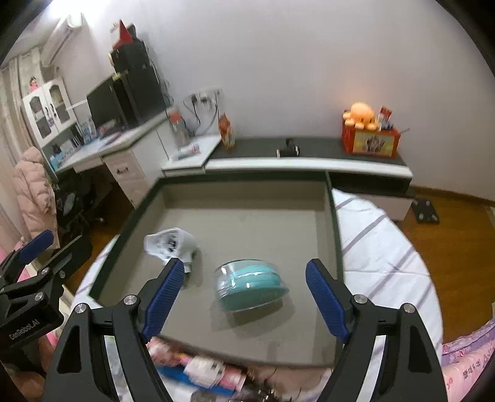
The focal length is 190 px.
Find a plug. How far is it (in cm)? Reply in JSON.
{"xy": [170, 243], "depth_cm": 22.4}
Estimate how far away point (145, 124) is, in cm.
96.0
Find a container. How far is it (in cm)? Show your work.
Pixel: (251, 283)
Edges: (216, 292), (279, 274)
Span in pixels = sqrt((279 - 216)**2 + (292 - 274)**2) = 66 px
Actual span ~ 6.0 cm
Distance from the camera = focal length * actual span / span in pixels = 190 * 6.0 / 66 = 17.3 cm
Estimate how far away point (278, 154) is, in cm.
96.7
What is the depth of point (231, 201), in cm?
30.7
